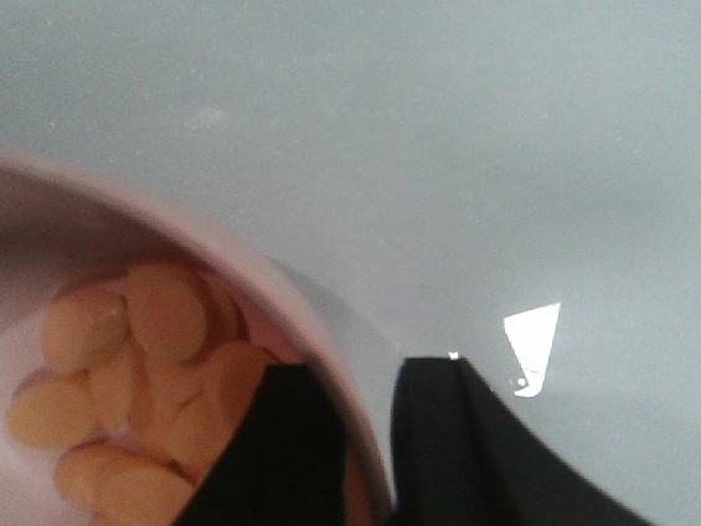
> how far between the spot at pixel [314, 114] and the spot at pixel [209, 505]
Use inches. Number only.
3.5
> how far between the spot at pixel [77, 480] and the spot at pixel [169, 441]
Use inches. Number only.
1.0
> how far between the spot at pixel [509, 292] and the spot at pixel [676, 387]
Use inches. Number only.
1.8
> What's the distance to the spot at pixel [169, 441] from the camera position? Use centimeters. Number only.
15.7
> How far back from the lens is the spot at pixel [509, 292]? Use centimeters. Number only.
14.6
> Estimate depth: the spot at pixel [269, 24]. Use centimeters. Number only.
13.4
